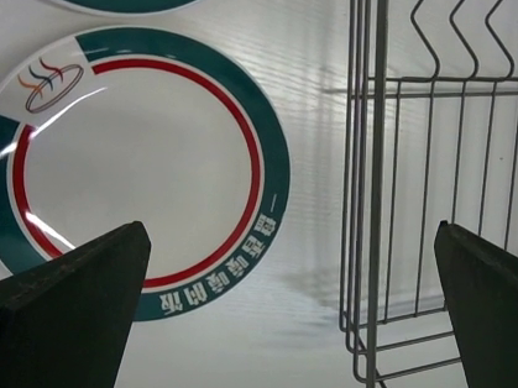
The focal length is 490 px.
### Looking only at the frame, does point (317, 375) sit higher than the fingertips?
No.

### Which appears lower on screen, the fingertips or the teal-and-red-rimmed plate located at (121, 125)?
The fingertips.

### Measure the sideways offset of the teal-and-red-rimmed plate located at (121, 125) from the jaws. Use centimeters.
11.8 cm to the left.

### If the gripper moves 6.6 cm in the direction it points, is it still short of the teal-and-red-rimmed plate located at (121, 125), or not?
Yes.

